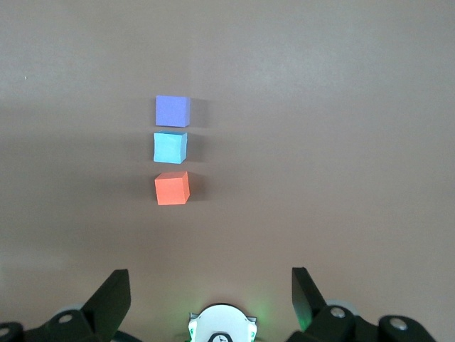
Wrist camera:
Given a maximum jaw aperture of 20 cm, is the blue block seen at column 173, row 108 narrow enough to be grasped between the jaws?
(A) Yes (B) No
(A) Yes
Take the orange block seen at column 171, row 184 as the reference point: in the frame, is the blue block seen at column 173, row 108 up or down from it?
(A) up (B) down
(A) up
